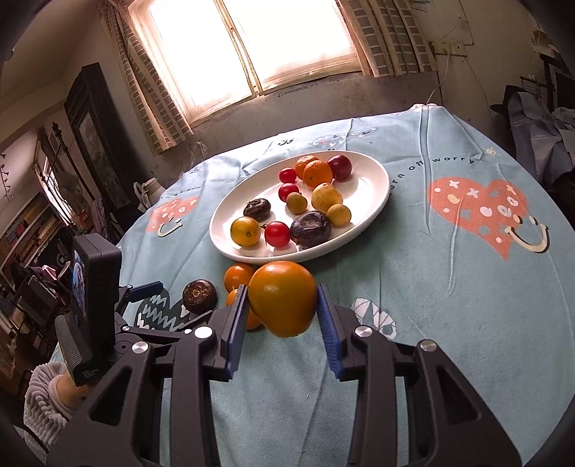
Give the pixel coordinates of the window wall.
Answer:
(252, 47)

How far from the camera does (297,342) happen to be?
0.167 m

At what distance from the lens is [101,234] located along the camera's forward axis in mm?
1511

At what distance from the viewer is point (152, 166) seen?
1430 mm

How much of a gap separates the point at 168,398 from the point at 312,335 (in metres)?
0.154

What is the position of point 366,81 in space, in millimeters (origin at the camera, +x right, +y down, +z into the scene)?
(384, -722, 805)

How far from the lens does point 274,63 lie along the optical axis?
0.860 meters

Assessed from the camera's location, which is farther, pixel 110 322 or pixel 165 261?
pixel 165 261

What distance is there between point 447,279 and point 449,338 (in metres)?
0.053

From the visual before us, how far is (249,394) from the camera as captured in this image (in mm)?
143

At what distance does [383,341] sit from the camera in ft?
0.218

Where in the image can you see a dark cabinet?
(95, 125)

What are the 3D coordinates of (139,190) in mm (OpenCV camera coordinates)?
(-951, -291, 1197)

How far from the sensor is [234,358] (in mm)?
71

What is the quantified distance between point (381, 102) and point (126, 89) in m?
1.655

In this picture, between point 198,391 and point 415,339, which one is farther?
point 415,339

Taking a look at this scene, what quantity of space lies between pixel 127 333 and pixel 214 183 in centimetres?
42.2

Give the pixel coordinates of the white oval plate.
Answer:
(373, 201)

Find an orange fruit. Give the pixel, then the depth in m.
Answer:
[283,297], 0.104 m

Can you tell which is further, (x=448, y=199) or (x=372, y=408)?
(x=448, y=199)

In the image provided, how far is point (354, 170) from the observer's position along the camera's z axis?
32.2 cm
